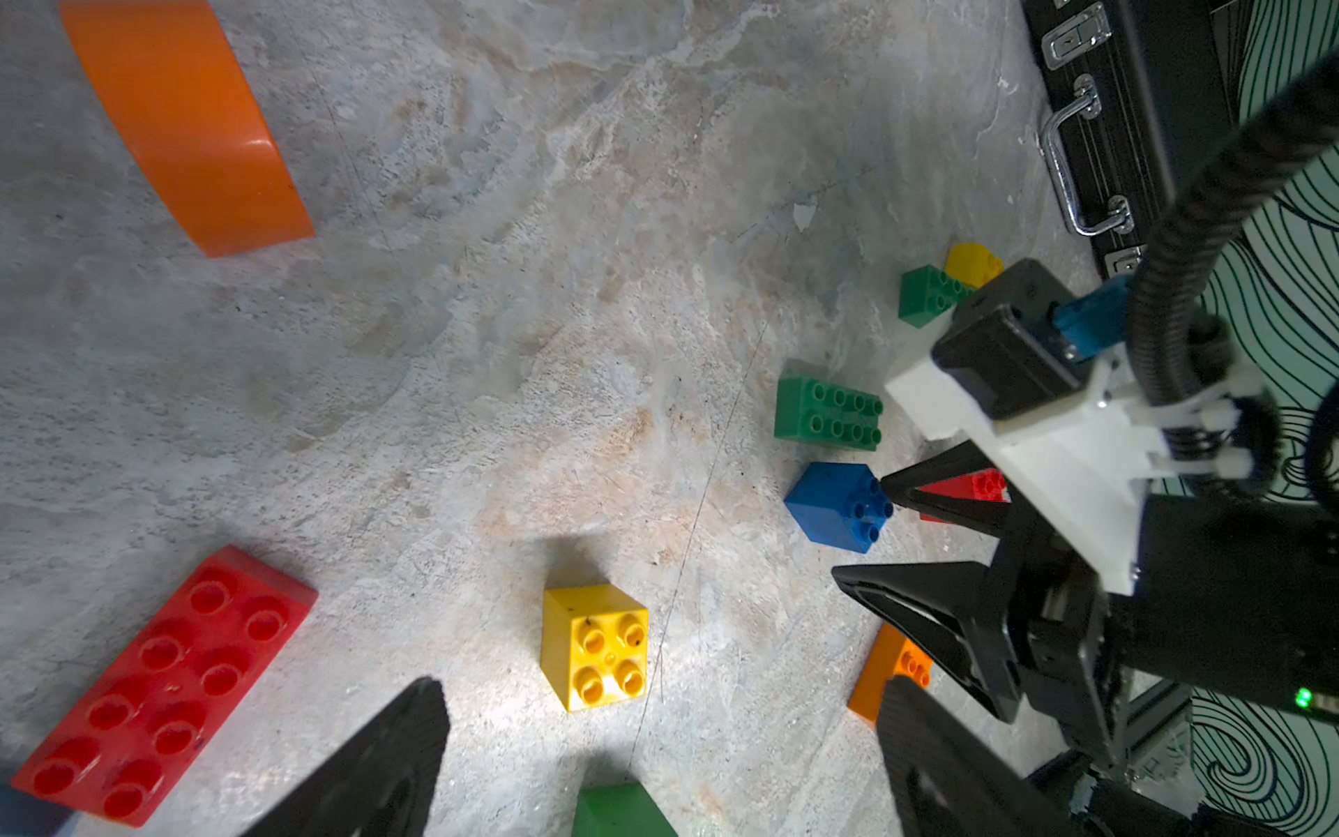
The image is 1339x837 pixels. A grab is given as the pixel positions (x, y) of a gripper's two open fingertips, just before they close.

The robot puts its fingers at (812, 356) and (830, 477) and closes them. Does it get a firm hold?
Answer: No

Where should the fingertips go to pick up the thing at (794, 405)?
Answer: [[782, 451], [792, 366]]

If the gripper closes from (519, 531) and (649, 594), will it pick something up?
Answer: No

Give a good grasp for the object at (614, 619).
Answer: [[506, 660], [654, 626]]

